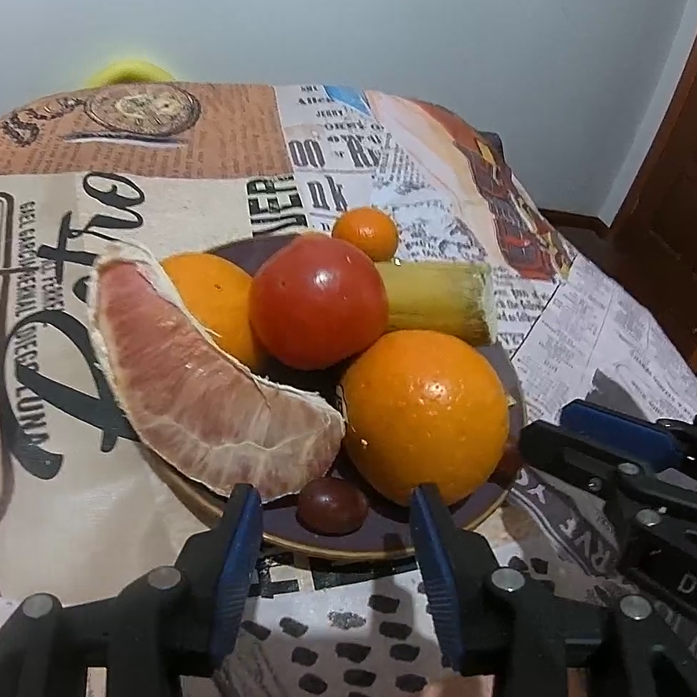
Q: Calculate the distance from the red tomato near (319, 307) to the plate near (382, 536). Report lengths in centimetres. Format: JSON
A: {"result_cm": 8.4}
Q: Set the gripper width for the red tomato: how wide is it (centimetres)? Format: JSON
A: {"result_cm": 4.7}
